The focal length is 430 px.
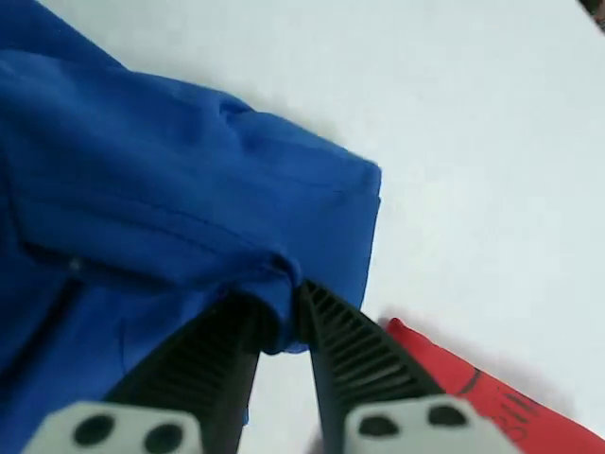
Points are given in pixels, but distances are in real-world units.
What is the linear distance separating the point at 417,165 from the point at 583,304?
5.43 inches

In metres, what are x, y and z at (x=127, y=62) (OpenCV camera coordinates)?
(-0.077, -0.069, 0.180)

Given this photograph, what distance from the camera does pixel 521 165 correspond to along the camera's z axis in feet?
0.80

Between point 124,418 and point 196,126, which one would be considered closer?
point 124,418

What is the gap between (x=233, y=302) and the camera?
0.12 m

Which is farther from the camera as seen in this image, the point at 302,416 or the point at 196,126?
the point at 302,416

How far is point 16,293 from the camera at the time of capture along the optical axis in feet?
0.48

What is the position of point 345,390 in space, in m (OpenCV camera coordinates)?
(0.007, 0.032, 0.084)

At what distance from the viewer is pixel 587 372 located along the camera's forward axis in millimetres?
257

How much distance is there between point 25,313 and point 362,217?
134mm

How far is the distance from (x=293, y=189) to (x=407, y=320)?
0.10m

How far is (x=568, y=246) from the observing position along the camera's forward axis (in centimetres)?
25.4

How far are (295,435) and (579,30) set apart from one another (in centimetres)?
28.4

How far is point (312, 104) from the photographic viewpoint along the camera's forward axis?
0.21m

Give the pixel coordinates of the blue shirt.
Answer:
(143, 207)

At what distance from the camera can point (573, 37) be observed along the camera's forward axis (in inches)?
10.17

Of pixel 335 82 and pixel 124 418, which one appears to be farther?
pixel 335 82

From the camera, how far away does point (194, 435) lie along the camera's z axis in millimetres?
70
